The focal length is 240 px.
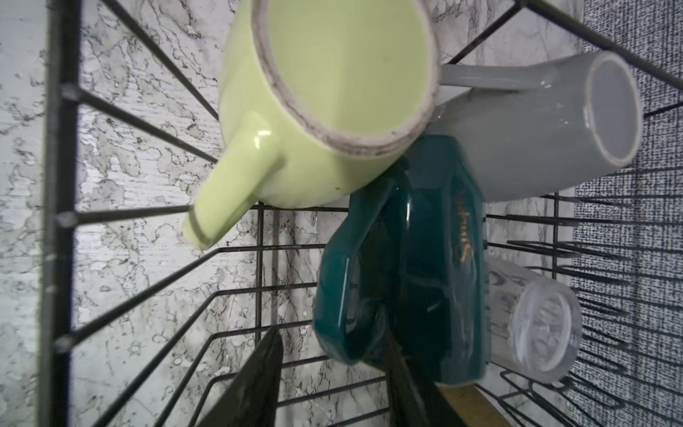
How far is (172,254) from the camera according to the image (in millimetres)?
160

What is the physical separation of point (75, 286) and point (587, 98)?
27.9 centimetres

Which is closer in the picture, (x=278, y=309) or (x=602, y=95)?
(x=602, y=95)

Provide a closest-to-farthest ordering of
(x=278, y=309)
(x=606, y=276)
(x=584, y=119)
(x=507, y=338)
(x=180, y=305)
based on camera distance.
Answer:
(x=584, y=119)
(x=507, y=338)
(x=180, y=305)
(x=278, y=309)
(x=606, y=276)

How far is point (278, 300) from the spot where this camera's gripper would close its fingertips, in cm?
10.2

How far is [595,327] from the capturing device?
320 mm

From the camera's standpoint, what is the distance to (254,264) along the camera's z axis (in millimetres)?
179

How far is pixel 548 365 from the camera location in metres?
0.140

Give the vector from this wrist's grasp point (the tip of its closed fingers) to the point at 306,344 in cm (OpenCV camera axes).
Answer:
(-2.2, 5.3, 9.9)

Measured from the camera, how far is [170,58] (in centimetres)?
16.0

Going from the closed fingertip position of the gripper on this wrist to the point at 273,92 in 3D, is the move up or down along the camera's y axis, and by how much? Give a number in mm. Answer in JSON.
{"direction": "up", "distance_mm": 75}

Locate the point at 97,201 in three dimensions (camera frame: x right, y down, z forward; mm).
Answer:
(-144, -3, 146)

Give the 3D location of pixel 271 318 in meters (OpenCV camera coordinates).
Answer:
(-0.047, 0.080, 0.184)

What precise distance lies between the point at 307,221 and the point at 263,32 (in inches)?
5.91

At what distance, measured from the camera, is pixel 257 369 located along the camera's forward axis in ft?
0.227

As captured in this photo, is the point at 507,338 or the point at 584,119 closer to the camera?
the point at 584,119

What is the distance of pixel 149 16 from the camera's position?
156 millimetres

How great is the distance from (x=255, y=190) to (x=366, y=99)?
40 millimetres

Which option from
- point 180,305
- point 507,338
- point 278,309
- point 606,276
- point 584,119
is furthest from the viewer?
point 606,276

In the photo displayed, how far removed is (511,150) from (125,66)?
0.230 meters

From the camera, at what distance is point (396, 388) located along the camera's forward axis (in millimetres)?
78

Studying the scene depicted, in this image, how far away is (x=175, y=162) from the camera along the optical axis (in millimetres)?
161

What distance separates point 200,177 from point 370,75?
0.147m

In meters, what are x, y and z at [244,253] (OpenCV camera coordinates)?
(-0.065, 0.032, 0.176)

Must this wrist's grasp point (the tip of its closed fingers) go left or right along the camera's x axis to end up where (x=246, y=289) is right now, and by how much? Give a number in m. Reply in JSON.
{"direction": "left", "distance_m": 0.058}

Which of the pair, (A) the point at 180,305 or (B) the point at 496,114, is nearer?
(B) the point at 496,114

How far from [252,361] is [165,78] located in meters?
0.175
